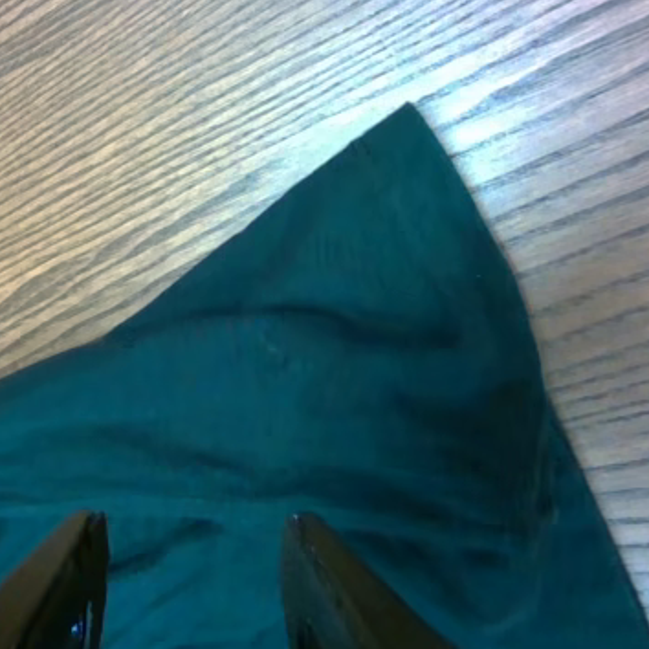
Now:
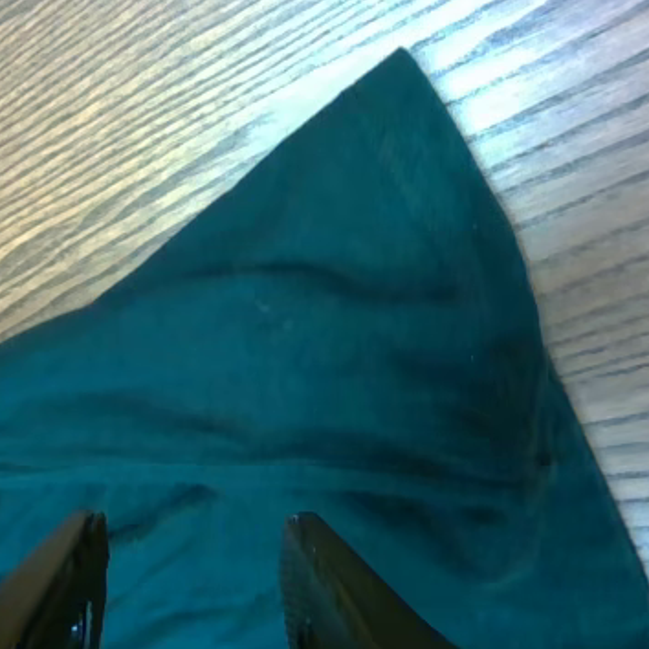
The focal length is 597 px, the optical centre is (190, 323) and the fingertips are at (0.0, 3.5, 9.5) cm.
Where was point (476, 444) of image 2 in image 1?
[478, 486]
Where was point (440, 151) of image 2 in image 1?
[445, 200]
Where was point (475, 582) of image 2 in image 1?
[478, 624]
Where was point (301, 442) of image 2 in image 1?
[306, 480]
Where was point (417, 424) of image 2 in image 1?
[420, 465]
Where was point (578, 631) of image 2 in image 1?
out of view
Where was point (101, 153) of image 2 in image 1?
[116, 191]
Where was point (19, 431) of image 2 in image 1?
[27, 461]
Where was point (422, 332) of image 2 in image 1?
[426, 375]
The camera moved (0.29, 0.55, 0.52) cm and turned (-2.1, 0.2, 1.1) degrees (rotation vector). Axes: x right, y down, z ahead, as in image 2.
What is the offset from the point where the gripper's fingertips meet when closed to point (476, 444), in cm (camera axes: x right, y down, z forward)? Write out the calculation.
Match in image 1: (478, 486)
Lens distortion: small
Without the rotation = (478, 486) rotated by (2.1, -0.2, -1.1) degrees = (476, 457)
Shift in y = 457 − 444 = 13 px
Pixels from centre = 457 − 323 = 134 px
Depth = (focal length × move down − pixels from centre × move ahead) / shift = (597 × 0.55 − 134 × 0.52) / 13 = (328.35 − 69.68) / 13 = 258.67 / 13 = 19.9 cm
Right of the camera = (x − centre x) × depth / focal length = (476 − 190) × 19.9 / 597 = 9.5 cm
Down from the camera = (y − centre y) × depth / focal length = (444 − 323) × 19.9 / 597 = 4.0 cm
Offset = (right, down, depth) − fingertips = (9.5, 4.0, 19.9) − (0.0, 3.5, 9.5) = (9.5, 0.5, 10.4) cm
Would closing now pinch that exact spot? no
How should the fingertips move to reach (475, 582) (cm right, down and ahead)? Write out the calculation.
Match in image 1: (478, 624)
Lens distortion: small
Without the rotation = (478, 624) rotated by (2.1, -0.2, -1.1) degrees = (476, 591)
Shift in y = 591 − 582 = 9 px, too small to triangulate
Estimated depth ≈ 19.7 cm
Right of the camera = (x − centre x) × depth / focal length = (475 − 190) × 19.7 / 597 = 9.4 cm
Down from the camera = (y − centre y) × depth / focal length = (582 − 323) × 19.7 / 597 = 8.5 cm
Offset = (right, down, depth) − fingertips = (9.4, 8.5, 19.7) − (0.0, 3.5, 9.5) = (9.4, 5.0, 10.2) cm
Would closing now pinch that exact spot? no
